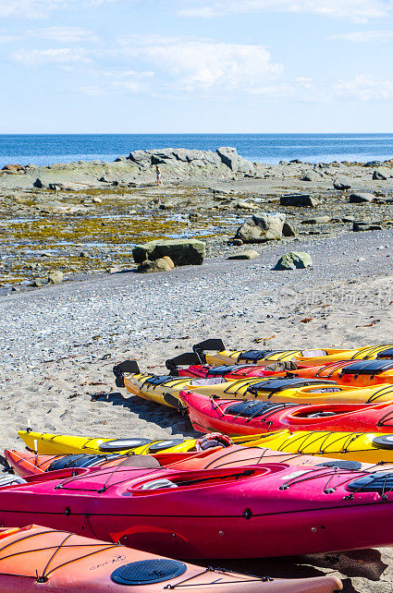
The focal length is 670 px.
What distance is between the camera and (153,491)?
14.5 ft

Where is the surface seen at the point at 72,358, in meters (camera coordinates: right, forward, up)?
(-1.79, 9.58, -0.90)

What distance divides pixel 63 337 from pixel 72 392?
2.73 metres

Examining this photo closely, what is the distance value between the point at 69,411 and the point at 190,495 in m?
3.53

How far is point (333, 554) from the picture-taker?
14.5 ft

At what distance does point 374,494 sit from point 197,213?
24.4m

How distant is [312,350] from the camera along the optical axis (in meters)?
7.93

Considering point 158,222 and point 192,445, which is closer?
point 192,445

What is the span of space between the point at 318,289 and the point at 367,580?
9048mm

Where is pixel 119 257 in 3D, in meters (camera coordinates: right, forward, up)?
(-2.21, 19.16, 1.13)

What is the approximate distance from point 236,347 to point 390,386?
3257 millimetres

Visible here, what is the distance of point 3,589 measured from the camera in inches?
144

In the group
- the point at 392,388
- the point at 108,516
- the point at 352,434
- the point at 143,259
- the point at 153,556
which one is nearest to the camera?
the point at 153,556

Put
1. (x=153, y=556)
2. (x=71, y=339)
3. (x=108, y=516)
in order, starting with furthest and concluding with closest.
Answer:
(x=71, y=339) → (x=108, y=516) → (x=153, y=556)

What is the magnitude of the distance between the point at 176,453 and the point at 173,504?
85cm

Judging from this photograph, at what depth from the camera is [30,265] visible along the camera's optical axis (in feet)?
59.7

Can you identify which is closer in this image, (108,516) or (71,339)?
(108,516)

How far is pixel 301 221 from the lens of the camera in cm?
2506

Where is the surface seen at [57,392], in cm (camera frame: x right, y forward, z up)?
(-171, 818, -118)

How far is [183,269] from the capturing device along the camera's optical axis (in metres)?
16.9

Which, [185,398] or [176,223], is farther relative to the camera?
[176,223]

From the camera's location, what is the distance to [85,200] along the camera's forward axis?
31911 mm

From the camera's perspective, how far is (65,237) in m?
22.5
